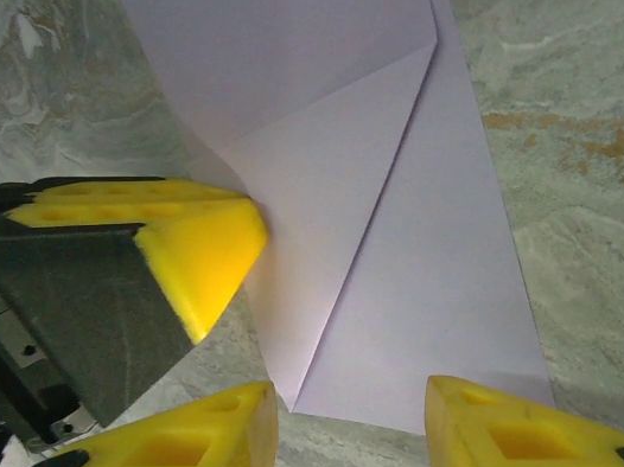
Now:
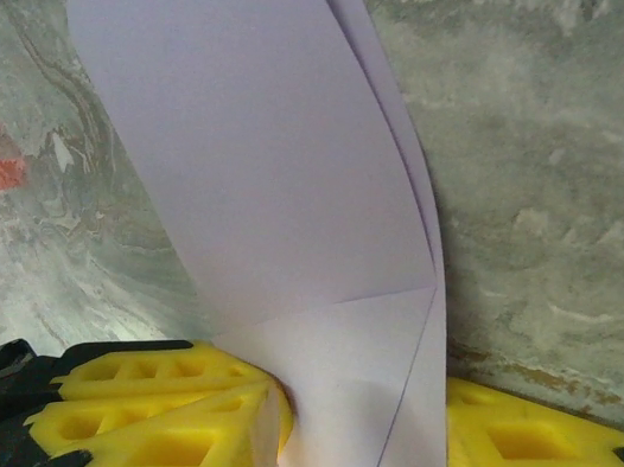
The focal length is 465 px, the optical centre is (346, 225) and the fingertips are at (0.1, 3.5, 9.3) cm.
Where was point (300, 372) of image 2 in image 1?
[277, 188]
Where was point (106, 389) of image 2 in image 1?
[81, 198]
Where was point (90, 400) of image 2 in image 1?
[67, 204]
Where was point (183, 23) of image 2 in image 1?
out of view
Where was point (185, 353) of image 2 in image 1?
[158, 183]
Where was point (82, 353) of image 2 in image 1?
[53, 182]
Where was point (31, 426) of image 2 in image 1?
[9, 214]
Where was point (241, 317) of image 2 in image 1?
[218, 135]
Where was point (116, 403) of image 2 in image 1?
[94, 206]
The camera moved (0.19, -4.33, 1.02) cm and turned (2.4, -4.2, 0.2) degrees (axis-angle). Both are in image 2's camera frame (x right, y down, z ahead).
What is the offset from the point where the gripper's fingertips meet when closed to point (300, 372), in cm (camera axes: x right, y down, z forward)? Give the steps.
Same point in image 1: (277, 188)
Lens distortion: small
With the camera's turn undone = (277, 188) rotated by (-2.4, 4.2, -0.2) degrees = (312, 208)
Parallax in y = 208 − 372 = -164 px
Pixels from centre = 208 − 225 = -17 px
Depth = (focal length × move down − pixels from centre × move ahead) ÷ parallax = (465 × (-4.33) − (-17) × 1.02) ÷ (-164) = (-2013.45 − (-17.34)) ÷ (-164) = -1996.11 ÷ (-164) = 12.2 cm
Right of the camera = (x − centre x) × depth ÷ focal length = (300 − 346) × 12.2 ÷ 465 = -1.2 cm
Down from the camera = (y − centre y) × depth ÷ focal length = (372 − 225) × 12.2 ÷ 465 = 3.9 cm
Offset = (right, down, depth) − fingertips = (-1.2, 3.9, 12.2) − (0.1, 3.5, 9.3) = (-1.3, 0.4, 2.9) cm
Between the fingers? no
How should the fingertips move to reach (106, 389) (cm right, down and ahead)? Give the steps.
Same point in image 1: (81, 198)
Lens distortion: small
With the camera's turn undone = (81, 198) rotated by (-2.4, 4.2, -0.2) degrees = (125, 219)
Parallax in y = 219 − 389 = -170 px
Pixels from centre = 219 − 225 = -6 px
Depth = (focal length × move down − pixels from centre × move ahead) ÷ parallax = (465 × (-4.33) − (-6) × 1.02) ÷ (-170) = (-2013.45 − (-6.12)) ÷ (-170) = -2007.33 ÷ (-170) = 11.8 cm
Right of the camera = (x − centre x) × depth ÷ focal length = (106 − 346) × 11.8 ÷ 465 = -6.1 cm
Down from the camera = (y − centre y) × depth ÷ focal length = (389 − 225) × 11.8 ÷ 465 = 4.2 cm
Offset = (right, down, depth) − fingertips = (-6.1, 4.2, 11.8) − (0.1, 3.5, 9.3) = (-6.2, 0.7, 2.5) cm
Between the fingers? no
